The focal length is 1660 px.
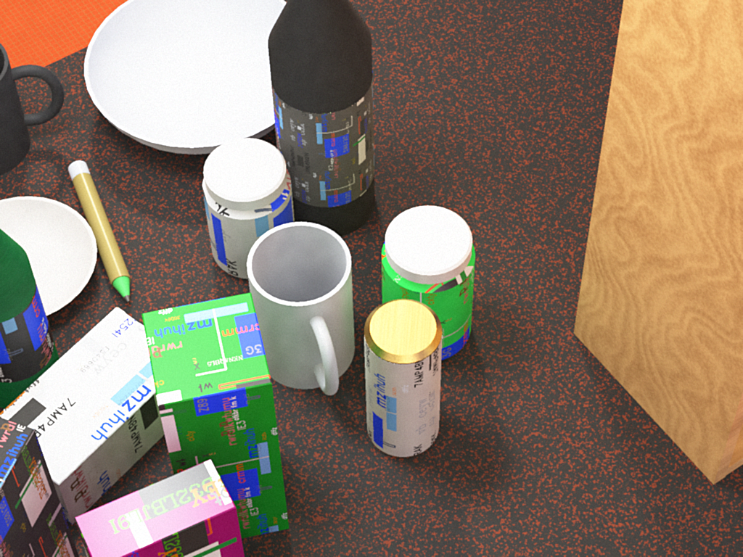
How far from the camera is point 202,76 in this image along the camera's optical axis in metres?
1.437

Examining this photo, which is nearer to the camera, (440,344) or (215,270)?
(440,344)

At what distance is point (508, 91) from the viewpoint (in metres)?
1.426

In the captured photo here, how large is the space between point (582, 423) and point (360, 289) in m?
0.207

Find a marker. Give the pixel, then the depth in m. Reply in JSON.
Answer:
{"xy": [100, 228], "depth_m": 1.326}

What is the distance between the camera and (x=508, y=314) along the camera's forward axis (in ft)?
4.232

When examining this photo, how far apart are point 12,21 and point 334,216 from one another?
1228 millimetres

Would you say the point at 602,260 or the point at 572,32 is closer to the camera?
the point at 602,260

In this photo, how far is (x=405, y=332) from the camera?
3.674 ft

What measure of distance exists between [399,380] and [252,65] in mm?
423

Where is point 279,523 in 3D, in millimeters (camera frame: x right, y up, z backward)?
(-65, -173, -1174)

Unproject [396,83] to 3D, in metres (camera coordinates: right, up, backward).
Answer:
(0.022, 0.168, -1.434)

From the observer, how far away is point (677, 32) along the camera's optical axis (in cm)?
95.9

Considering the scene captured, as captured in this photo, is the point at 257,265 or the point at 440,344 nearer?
the point at 440,344

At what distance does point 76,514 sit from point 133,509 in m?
0.182

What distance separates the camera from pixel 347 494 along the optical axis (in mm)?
1199

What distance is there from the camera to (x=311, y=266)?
124.6 centimetres

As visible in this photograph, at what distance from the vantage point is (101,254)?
1.315 meters
